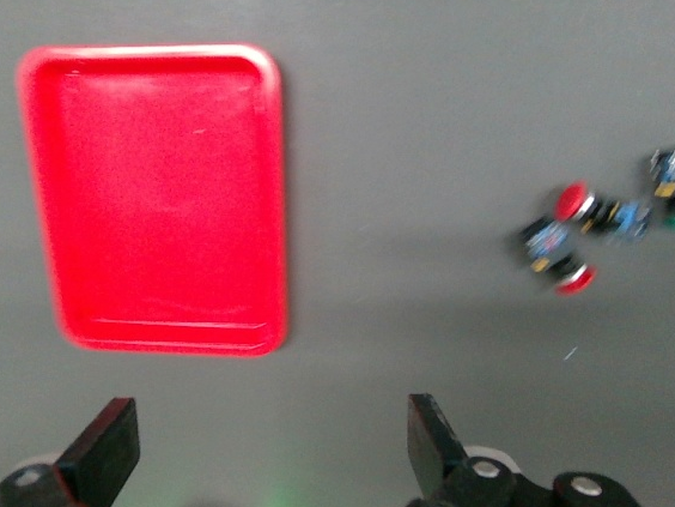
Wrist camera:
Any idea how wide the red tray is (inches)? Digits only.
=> 10.6
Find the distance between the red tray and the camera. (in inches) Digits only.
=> 19.5
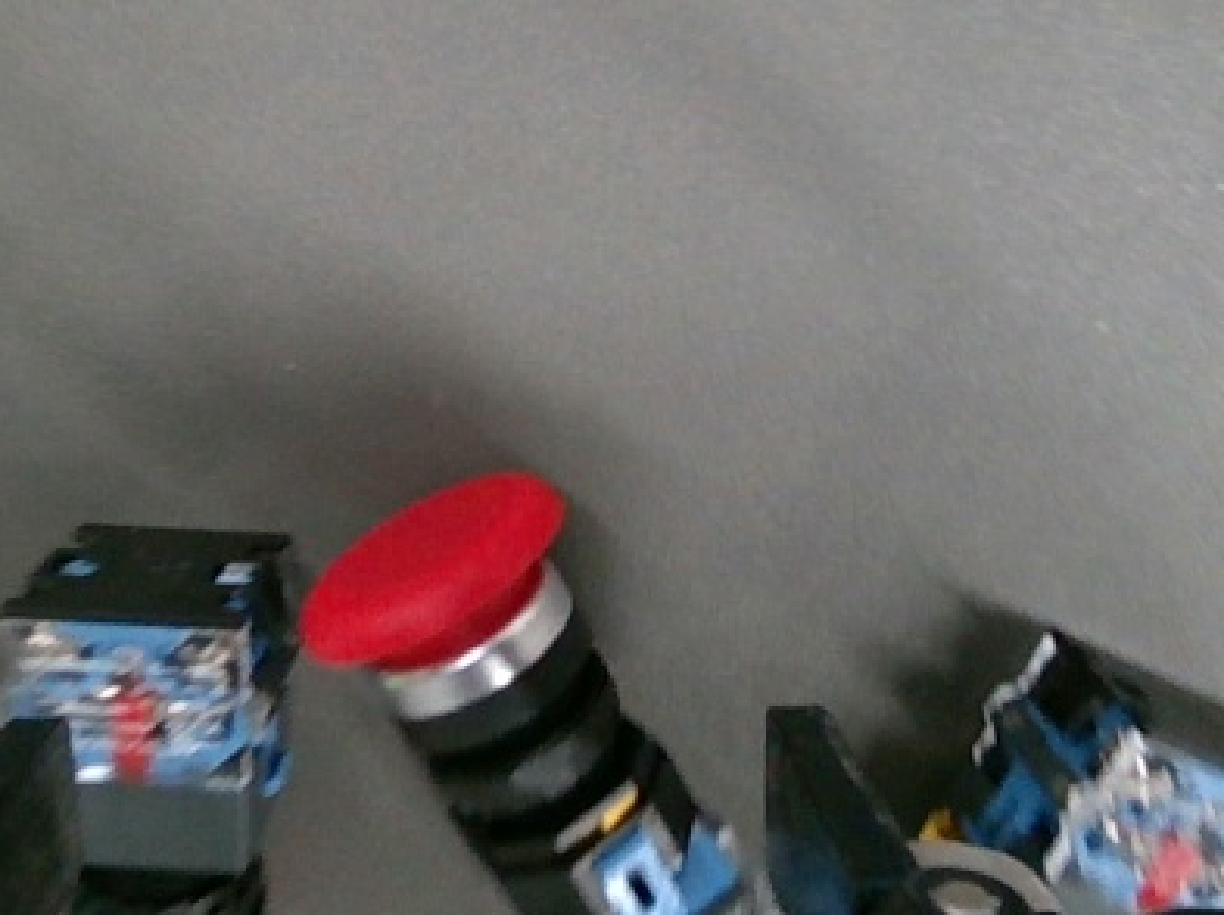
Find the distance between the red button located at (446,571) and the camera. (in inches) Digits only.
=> 5.9
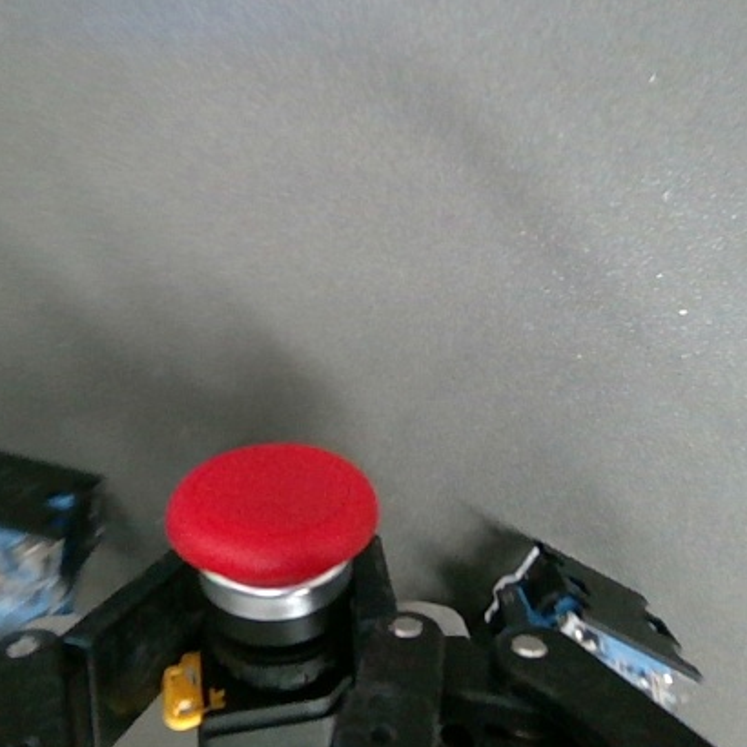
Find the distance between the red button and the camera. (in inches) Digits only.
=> 5.0
